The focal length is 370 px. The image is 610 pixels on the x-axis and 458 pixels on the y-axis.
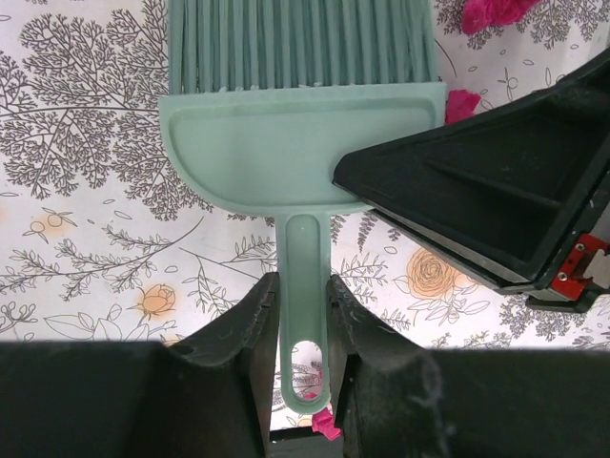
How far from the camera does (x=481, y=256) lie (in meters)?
0.119

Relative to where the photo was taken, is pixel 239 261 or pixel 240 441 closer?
pixel 240 441

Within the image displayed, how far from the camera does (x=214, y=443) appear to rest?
0.057 m

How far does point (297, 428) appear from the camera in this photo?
0.258m

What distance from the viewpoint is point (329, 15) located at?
0.486 feet

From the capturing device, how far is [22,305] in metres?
0.197

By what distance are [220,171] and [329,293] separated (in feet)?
0.209

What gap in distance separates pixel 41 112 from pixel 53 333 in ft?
0.388

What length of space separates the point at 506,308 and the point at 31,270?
0.302 metres

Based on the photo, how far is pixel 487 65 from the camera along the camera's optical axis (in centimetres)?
21.8

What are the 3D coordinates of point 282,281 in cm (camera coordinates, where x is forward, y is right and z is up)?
(15.2, -1.0, -2.0)

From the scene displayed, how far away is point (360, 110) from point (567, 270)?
0.295 ft

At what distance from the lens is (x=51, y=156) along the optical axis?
18.2cm

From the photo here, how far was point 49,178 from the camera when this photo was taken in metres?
0.184

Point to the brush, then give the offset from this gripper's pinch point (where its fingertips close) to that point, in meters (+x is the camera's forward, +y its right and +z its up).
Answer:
(301, 124), offset (-0.004, 0.000, 0.062)

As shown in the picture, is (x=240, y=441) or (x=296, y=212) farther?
(x=296, y=212)

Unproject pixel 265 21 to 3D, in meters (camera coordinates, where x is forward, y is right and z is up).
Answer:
(0.145, -0.016, 0.083)

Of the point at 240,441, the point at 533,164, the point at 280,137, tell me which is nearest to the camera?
the point at 240,441
